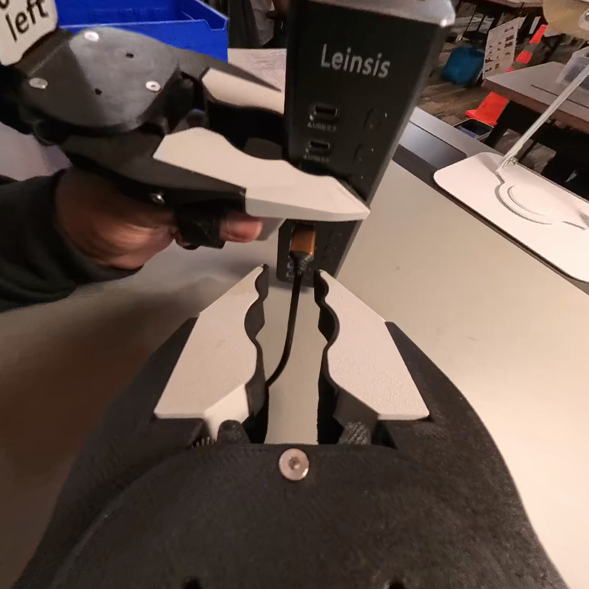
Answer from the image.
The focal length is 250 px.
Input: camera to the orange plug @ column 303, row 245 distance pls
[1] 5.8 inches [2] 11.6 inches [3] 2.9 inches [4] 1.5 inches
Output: 1
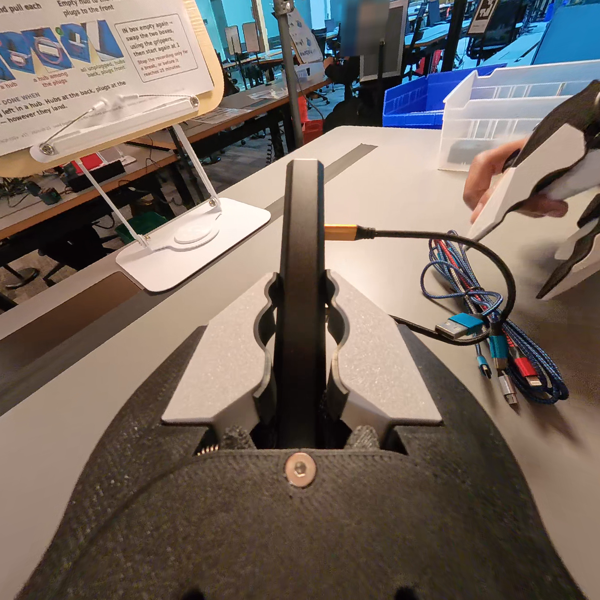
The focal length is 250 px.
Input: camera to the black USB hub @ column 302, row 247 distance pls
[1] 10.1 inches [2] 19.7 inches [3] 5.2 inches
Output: 3
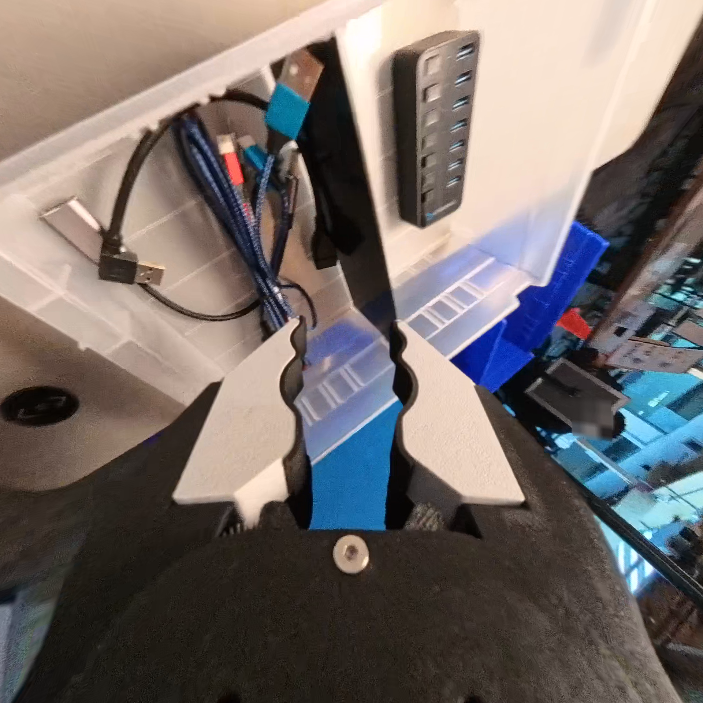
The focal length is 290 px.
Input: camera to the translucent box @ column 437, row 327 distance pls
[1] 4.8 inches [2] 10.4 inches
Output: 2
